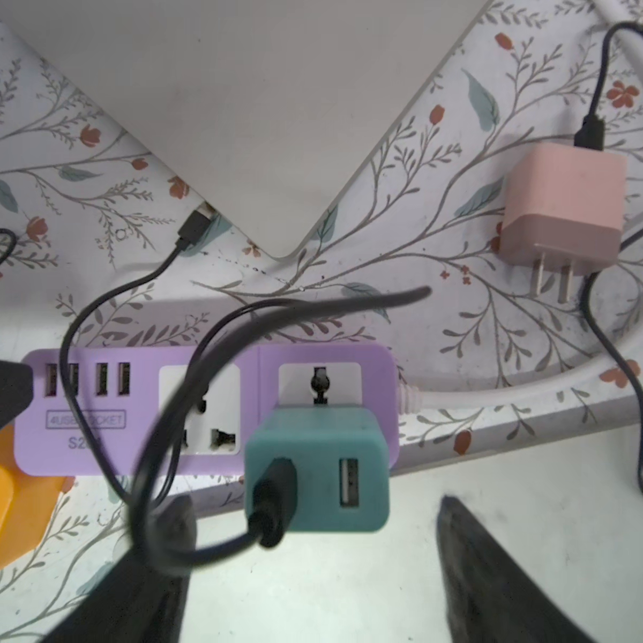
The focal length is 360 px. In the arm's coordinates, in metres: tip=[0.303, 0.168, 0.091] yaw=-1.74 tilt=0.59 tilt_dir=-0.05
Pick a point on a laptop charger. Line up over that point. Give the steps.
Laptop charger: pixel (319, 467)
Spot straight below the gripper: (319, 516)
Gap right in the picture ≈ 0.000 m
Gap up in the picture ≈ 0.012 m
Picture right, in the arm's axes = (cos(yaw), sin(yaw)) = (cos(-1.74), sin(-1.74)) = (-0.168, -0.986)
Picture up, in the arm's axes = (-sin(yaw), cos(yaw)) = (0.986, -0.168)
Move = gap right · picture right + gap up · picture up = 0.000 · (-0.168, -0.986) + 0.012 · (0.986, -0.168) = (0.012, -0.002) m
Goal = tip + move = (0.303, 0.168) + (0.012, -0.002) = (0.315, 0.166) m
Length of the move = √(0.012² + (-0.002)²) = 0.012 m
Already lined up (within 0.02 m)? 0.012 < 0.02, so yes
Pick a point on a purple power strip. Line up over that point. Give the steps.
Purple power strip: pixel (51, 451)
Spot straight below the gripper: (319, 516)
Gap right in the picture ≈ -0.114 m
Gap up in the picture ≈ 0.004 m
Picture right, in the arm's axes = (cos(yaw), sin(yaw)) = (cos(-1.74), sin(-1.74)) = (-0.168, -0.986)
Picture up, in the arm's axes = (-sin(yaw), cos(yaw)) = (0.986, -0.168)
Move = gap right · picture right + gap up · picture up = -0.114 · (-0.168, -0.986) + 0.004 · (0.986, -0.168) = (0.023, 0.112) m
Goal = tip + move = (0.303, 0.168) + (0.023, 0.112) = (0.326, 0.280) m
Length of the move = √(0.023² + 0.112²) = 0.114 m
Already lined up (within 0.02 m)? 0.114 ≥ 0.02, so no
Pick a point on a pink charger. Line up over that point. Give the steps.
Pink charger: pixel (563, 204)
Spot straight below the gripper: (319, 516)
Gap right in the picture ≈ 0.099 m
Gap up in the picture ≈ 0.102 m
Picture right, in the arm's axes = (cos(yaw), sin(yaw)) = (cos(-1.74), sin(-1.74)) = (-0.168, -0.986)
Picture up, in the arm's axes = (-sin(yaw), cos(yaw)) = (0.986, -0.168)
Move = gap right · picture right + gap up · picture up = 0.099 · (-0.168, -0.986) + 0.102 · (0.986, -0.168) = (0.084, -0.115) m
Goal = tip + move = (0.303, 0.168) + (0.084, -0.115) = (0.387, 0.053) m
Length of the move = √(0.084² + (-0.115)²) = 0.142 m
Already lined up (within 0.02 m)? 0.142 ≥ 0.02, so no
